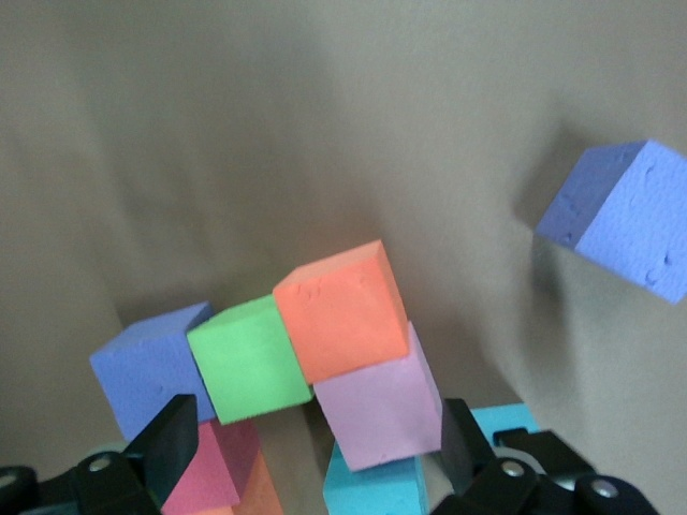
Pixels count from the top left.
The correct sideways move for the gripper to avoid the purple block located at (382, 408) is to the left.
As the camera sees it, getting the purple block located at (382, 408) to the light blue cube located at (618, 209) takes a move of 11.1 cm to the right, 10.8 cm up and 3.7 cm back.
If the orange block located at (339, 303) were picked up and set down at the light blue cube located at (618, 209), it would have traveled across the image to the right.
Sliding the orange block located at (339, 303) over to the purple block located at (382, 408) would move it in the image in this vertical direction: down.
